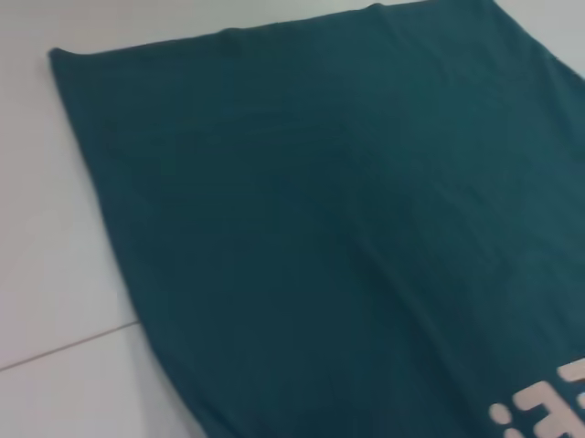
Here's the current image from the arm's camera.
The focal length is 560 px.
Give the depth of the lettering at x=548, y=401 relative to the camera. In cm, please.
36 centimetres.
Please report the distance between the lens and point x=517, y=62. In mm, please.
628 millimetres.
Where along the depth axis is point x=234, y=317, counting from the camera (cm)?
38 centimetres.
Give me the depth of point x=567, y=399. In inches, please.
14 inches.
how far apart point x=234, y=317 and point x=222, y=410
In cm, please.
6 centimetres.
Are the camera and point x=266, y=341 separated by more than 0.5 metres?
No.
